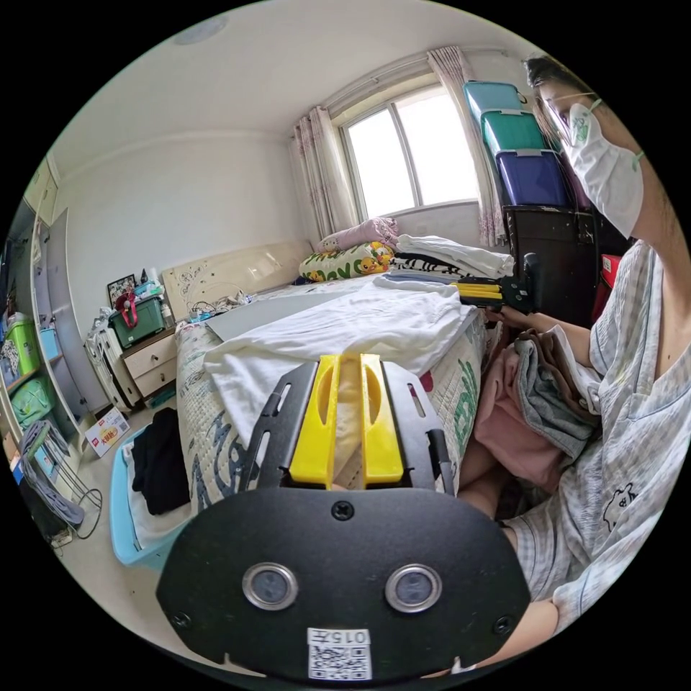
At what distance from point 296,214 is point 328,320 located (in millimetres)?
4120

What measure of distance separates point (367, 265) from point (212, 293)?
242.5 cm

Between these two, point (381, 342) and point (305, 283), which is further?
point (305, 283)

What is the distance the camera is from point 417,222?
2465mm

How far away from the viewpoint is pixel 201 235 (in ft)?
7.893

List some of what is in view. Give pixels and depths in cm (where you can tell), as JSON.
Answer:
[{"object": "blue basket", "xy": [141, 490]}, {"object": "grey board", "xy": [259, 313]}, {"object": "white short sleeve shirt", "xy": [345, 334], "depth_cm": 39.1}, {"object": "person", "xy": [633, 404]}]

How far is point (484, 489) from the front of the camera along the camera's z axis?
48.3 cm

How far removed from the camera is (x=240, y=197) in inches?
103.56

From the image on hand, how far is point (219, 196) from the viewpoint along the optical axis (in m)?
2.366

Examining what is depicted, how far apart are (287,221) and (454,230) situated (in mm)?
3046

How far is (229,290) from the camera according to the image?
9.521ft

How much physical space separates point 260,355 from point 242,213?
148.45 inches

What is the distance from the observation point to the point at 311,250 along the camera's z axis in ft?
12.806

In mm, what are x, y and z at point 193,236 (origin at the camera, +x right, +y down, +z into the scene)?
(-2439, -1833, 2313)

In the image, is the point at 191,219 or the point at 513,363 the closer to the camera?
the point at 513,363

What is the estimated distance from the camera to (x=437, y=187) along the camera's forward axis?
2.142 meters

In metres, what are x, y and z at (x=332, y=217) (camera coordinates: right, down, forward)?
(-0.266, -2.415, 3.129)

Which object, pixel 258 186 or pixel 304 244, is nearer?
pixel 258 186
